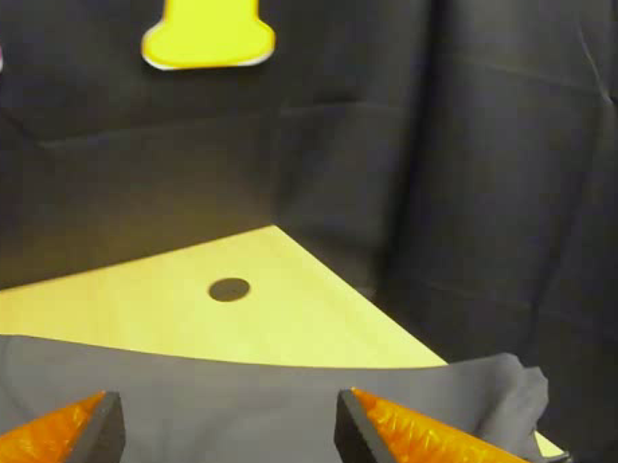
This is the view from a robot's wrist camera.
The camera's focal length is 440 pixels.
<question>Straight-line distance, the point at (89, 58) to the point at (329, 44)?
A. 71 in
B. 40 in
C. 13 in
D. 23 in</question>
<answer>C. 13 in</answer>
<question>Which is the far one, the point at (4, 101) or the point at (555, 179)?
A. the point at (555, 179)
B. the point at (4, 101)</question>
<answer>A. the point at (555, 179)</answer>
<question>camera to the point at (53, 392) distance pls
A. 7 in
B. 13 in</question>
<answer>B. 13 in</answer>
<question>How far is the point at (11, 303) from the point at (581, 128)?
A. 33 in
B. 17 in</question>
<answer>A. 33 in</answer>
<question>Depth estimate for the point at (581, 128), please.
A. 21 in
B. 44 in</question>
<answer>A. 21 in</answer>
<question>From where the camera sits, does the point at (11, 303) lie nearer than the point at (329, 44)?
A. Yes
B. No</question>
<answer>A. Yes</answer>
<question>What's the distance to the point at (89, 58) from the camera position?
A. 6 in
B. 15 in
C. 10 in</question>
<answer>B. 15 in</answer>
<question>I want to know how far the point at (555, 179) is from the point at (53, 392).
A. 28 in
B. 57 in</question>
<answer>A. 28 in</answer>
